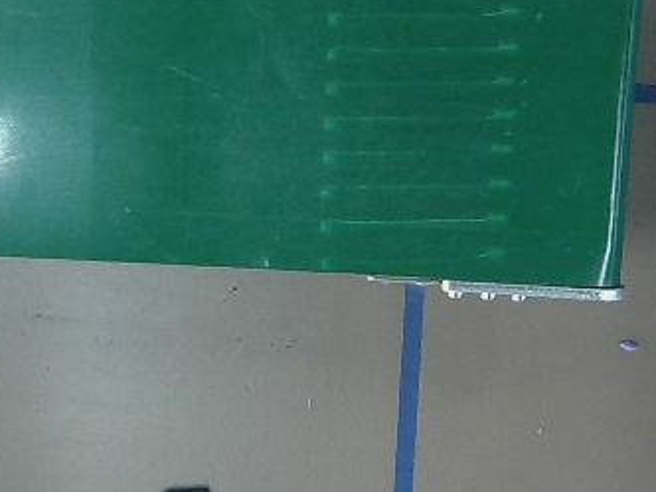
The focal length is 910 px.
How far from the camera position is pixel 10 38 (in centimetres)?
39.6

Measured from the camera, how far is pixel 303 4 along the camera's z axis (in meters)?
0.383

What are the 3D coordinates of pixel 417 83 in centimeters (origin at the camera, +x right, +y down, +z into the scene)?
(3.8, -6.9, 38.5)

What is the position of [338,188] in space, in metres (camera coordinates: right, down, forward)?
(0.005, -0.025, 0.396)

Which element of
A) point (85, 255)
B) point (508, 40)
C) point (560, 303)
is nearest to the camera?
point (508, 40)

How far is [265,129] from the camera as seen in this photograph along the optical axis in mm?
394

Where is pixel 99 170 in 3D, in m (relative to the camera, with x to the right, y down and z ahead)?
(-0.097, -0.033, 0.403)

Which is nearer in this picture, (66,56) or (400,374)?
(66,56)

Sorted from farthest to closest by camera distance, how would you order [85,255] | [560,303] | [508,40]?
1. [560,303]
2. [85,255]
3. [508,40]

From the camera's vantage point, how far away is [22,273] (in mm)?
488

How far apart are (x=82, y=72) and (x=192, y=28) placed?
0.167 ft

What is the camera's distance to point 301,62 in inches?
15.27

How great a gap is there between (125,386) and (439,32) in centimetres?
25.0

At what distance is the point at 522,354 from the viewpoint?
1.566ft

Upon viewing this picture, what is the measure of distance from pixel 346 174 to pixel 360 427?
159 millimetres

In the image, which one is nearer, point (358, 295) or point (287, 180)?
point (287, 180)

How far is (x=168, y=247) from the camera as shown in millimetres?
405

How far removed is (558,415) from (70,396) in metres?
0.255

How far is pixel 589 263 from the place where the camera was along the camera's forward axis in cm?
39.2

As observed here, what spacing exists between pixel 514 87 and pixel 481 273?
8.2 centimetres

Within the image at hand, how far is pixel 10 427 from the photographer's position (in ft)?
1.655

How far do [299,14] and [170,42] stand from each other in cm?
5.6

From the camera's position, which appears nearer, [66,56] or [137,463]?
[66,56]
